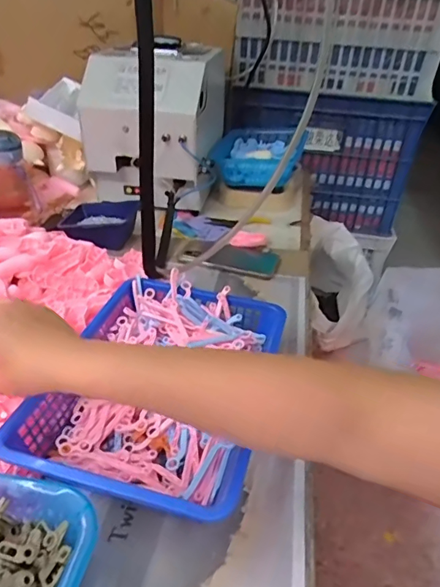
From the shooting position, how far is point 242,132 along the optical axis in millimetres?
1064

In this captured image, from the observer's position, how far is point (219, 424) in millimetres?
341

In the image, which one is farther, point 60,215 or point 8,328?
point 60,215

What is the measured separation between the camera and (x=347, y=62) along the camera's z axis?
3.815 ft

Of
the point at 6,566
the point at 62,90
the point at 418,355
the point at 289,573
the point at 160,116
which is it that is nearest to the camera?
the point at 6,566

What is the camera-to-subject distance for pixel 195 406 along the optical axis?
0.339 metres

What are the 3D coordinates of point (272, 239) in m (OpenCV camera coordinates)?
(0.096, -0.100, 0.855)

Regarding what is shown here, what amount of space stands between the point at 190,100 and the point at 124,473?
0.621 m

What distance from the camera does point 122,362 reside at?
35.4 centimetres

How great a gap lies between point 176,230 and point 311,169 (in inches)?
26.91

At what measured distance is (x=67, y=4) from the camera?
95.4 centimetres

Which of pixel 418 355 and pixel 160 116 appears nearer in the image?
pixel 160 116

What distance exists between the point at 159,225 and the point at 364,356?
22.46 inches

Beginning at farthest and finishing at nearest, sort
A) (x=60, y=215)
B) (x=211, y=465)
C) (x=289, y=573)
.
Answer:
(x=60, y=215), (x=211, y=465), (x=289, y=573)

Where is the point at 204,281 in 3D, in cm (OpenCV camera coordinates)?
(-2.4, -1.9, 74.3)

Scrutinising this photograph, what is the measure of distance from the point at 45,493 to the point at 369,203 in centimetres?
126.8

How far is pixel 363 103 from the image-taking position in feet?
3.967

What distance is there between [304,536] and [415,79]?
1.112m

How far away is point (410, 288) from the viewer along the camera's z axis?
1096 mm

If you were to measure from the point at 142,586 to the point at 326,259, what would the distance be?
1.066 meters

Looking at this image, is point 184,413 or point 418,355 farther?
point 418,355

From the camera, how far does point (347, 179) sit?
1.390 metres

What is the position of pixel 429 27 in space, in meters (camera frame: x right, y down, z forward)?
(0.453, -0.577, 1.007)
